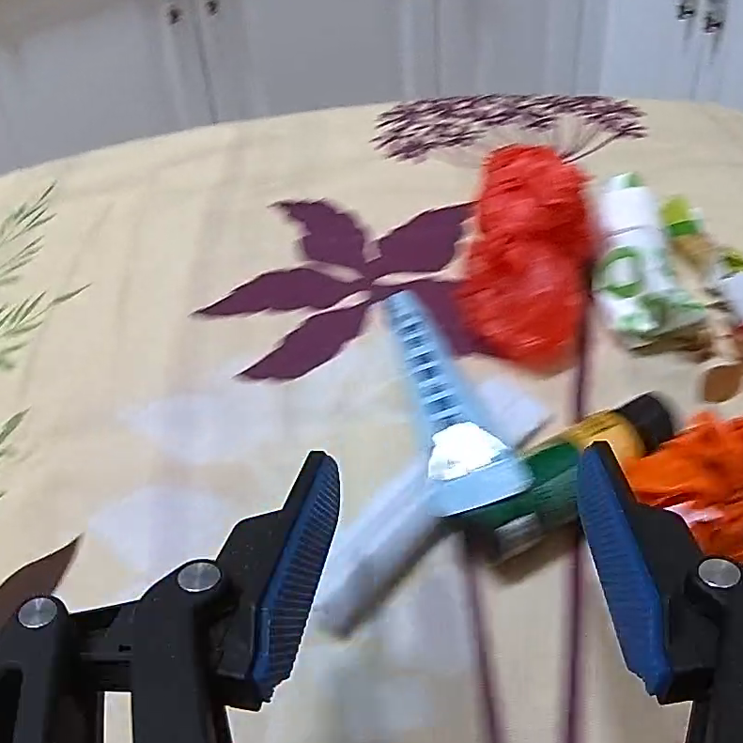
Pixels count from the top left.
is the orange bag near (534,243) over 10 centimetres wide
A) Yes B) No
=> B
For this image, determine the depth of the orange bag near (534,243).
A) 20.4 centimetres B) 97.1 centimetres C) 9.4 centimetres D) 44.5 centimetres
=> A
